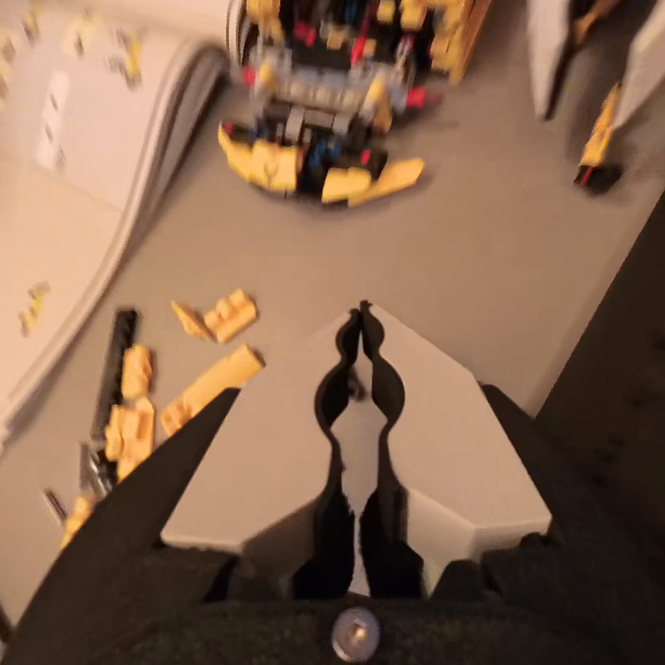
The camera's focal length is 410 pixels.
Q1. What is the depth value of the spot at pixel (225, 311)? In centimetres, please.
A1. Depth: 21.4 centimetres.

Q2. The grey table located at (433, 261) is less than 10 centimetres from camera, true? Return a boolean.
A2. false

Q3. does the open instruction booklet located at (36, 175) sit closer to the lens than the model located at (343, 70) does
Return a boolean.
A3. false

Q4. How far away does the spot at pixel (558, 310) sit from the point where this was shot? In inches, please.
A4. The camera is 6.6 inches from the spot at pixel (558, 310).

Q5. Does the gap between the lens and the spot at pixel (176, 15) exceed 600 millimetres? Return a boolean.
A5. false

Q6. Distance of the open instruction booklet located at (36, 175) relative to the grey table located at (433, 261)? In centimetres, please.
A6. The distance is about 25.9 centimetres.

